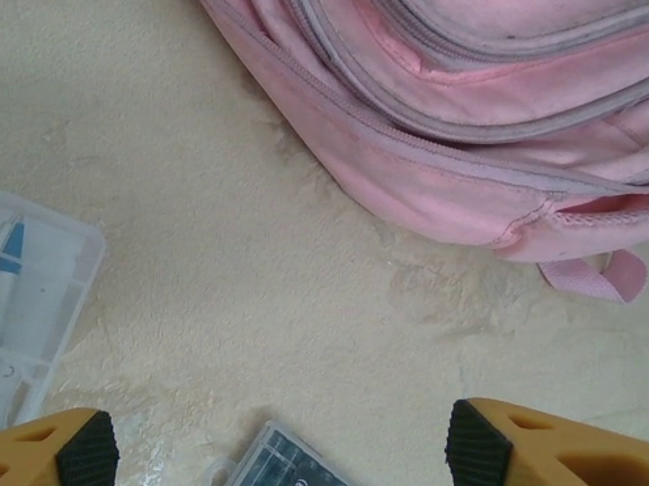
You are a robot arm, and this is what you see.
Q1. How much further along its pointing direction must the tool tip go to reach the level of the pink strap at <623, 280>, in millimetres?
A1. 169 millimetres.

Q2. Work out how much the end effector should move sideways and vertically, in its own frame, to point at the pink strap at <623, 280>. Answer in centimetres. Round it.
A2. Right: 19 centimetres; down: 7 centimetres.

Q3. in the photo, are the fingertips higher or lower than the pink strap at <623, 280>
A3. Lower.

